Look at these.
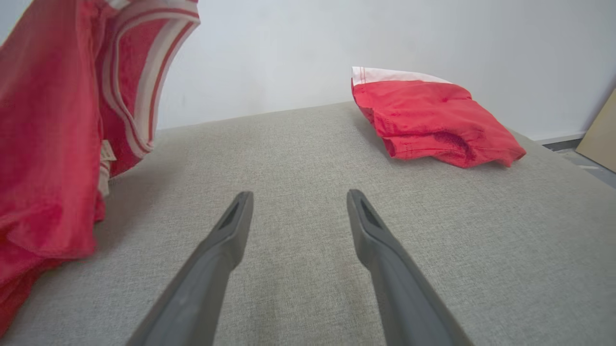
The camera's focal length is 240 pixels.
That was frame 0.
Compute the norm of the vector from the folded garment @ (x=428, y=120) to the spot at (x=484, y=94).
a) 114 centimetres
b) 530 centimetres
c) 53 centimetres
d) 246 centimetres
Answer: c
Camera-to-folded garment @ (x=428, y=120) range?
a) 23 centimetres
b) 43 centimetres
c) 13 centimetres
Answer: a
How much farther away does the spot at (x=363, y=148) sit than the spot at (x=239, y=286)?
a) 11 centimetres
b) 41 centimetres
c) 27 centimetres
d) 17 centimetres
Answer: a
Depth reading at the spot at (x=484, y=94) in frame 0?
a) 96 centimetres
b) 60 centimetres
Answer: b
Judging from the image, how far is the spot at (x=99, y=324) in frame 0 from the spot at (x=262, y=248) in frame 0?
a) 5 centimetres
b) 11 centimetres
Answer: b
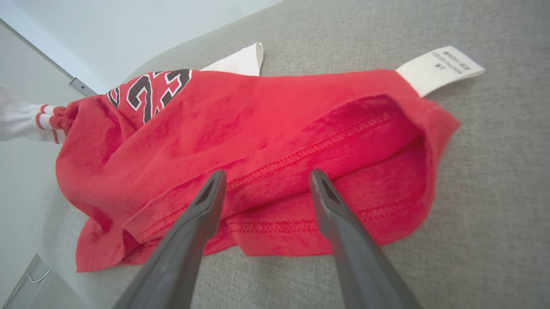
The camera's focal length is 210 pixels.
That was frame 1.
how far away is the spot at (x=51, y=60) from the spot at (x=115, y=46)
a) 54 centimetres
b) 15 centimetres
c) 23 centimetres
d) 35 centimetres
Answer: d
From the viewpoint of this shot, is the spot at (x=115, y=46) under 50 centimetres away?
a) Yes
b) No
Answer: b
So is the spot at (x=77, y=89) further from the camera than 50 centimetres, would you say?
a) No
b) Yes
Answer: b
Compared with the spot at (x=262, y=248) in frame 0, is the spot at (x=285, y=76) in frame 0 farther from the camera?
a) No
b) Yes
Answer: b
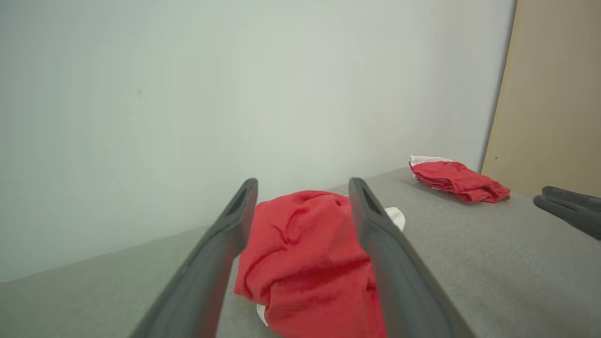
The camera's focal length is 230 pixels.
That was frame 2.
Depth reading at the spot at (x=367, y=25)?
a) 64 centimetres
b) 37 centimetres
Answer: a
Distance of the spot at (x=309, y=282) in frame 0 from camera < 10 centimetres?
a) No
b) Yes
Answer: a
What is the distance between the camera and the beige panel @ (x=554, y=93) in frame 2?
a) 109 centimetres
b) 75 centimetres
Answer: b
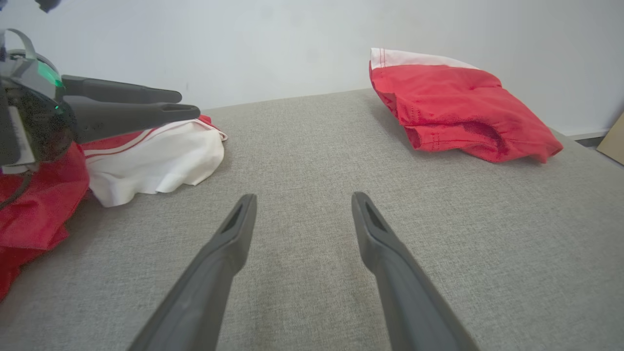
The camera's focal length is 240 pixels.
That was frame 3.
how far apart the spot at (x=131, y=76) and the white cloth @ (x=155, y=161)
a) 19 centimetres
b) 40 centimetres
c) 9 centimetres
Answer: b
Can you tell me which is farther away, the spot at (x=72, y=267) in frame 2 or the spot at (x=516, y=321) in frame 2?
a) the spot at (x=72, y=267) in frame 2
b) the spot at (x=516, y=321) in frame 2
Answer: a
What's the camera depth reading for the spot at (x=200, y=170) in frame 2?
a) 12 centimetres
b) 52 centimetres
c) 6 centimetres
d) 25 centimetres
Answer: b
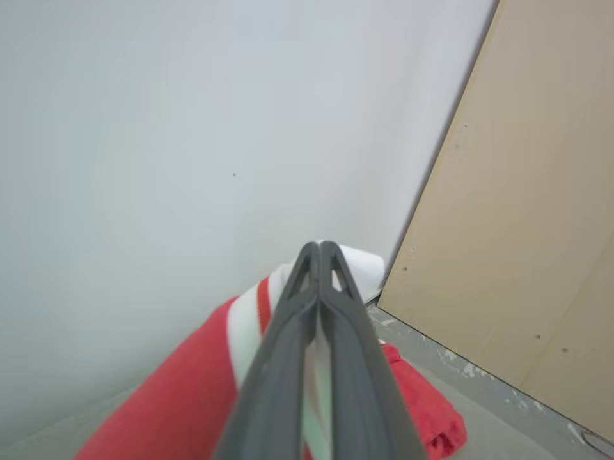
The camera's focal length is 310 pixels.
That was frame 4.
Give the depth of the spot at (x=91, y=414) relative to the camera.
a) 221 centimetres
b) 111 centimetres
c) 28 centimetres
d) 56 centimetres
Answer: c
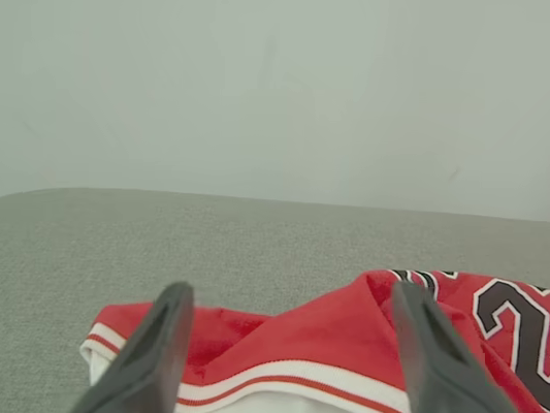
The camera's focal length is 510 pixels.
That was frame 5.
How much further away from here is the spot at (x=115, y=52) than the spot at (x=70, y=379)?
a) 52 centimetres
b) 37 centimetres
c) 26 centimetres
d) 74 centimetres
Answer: b
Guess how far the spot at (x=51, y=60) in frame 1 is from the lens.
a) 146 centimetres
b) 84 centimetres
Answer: b
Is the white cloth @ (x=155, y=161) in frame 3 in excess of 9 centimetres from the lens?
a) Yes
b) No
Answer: a
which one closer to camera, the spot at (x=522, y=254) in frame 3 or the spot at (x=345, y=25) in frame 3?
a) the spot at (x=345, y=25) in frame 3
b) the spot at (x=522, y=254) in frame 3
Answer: b
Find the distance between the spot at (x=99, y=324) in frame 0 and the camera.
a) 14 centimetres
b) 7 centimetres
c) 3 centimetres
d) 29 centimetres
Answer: a
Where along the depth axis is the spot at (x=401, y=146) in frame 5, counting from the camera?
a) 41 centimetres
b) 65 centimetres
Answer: b
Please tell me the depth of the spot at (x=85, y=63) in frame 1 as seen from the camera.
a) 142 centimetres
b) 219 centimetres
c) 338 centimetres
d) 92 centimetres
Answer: d
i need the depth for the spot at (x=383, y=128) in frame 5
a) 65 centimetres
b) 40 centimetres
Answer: a
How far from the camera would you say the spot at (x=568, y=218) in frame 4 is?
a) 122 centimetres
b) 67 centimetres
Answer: b
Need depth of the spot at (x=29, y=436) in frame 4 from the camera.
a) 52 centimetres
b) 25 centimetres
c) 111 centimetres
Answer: b
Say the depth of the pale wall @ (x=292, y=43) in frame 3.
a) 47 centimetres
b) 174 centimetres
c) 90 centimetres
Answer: a
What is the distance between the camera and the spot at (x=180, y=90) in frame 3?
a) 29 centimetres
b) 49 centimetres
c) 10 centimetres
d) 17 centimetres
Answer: b
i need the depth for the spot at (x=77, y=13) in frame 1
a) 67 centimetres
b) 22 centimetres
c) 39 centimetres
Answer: a
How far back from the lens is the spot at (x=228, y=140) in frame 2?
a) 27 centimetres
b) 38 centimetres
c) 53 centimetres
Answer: c
